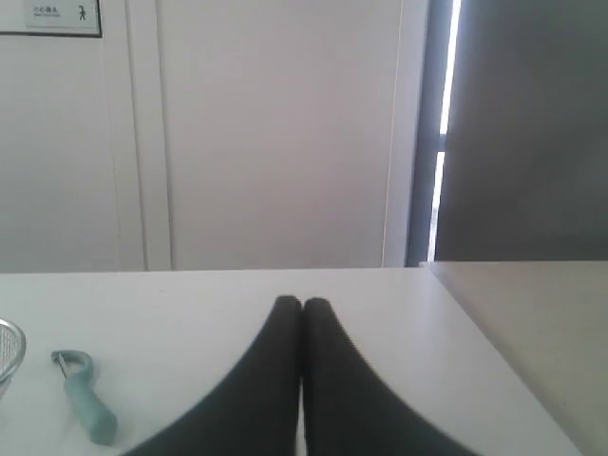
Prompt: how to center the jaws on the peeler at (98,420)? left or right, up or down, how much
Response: 6.9 inches to the left and 9.7 inches down.

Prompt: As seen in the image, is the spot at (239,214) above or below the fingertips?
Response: Above.

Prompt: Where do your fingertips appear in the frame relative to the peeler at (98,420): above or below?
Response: Above.

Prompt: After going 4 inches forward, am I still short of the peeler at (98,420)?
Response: yes

